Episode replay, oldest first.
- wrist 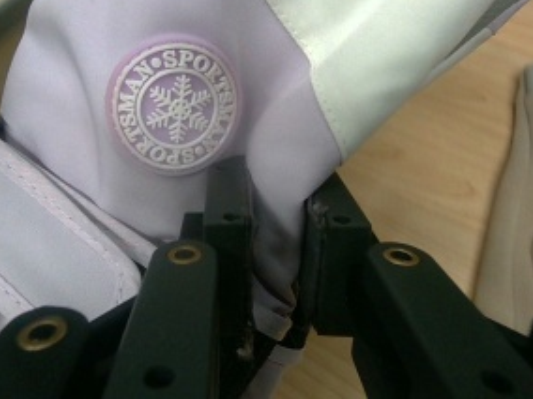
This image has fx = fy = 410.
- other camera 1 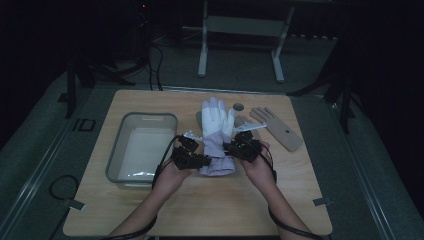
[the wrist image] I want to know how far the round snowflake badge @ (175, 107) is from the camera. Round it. 8 cm
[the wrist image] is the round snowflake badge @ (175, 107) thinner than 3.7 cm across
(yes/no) yes
